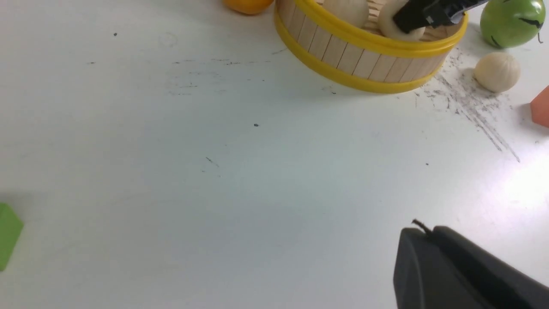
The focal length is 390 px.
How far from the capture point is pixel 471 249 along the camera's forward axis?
0.333ft

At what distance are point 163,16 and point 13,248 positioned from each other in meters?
0.283

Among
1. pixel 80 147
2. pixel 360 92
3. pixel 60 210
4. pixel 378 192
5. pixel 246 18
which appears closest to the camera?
pixel 60 210

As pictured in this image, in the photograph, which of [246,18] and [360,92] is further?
[246,18]

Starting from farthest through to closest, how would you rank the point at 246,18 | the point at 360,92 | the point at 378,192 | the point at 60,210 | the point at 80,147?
1. the point at 246,18
2. the point at 360,92
3. the point at 378,192
4. the point at 80,147
5. the point at 60,210

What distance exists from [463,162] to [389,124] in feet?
0.277

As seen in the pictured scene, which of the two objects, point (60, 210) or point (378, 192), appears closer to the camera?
point (60, 210)

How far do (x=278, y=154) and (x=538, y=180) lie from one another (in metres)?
0.282

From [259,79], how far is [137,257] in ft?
0.718

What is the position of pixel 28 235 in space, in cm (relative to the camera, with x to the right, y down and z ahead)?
(-17.6, 5.4, 27.5)

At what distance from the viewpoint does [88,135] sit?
330mm

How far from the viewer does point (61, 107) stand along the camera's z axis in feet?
1.118

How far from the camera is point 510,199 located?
0.389 m

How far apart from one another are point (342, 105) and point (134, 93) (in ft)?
0.689

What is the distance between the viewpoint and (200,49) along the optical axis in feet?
1.372

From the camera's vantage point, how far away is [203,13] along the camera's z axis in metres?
0.453

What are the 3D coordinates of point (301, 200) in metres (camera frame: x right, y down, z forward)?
(0.022, 0.036, 0.337)

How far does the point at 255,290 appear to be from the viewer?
0.285 metres

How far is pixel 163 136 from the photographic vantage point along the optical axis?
345 millimetres

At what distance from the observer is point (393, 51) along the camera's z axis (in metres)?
0.391

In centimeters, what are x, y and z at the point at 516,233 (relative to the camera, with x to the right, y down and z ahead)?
(22.5, 7.0, 36.6)

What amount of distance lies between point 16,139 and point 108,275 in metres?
0.141
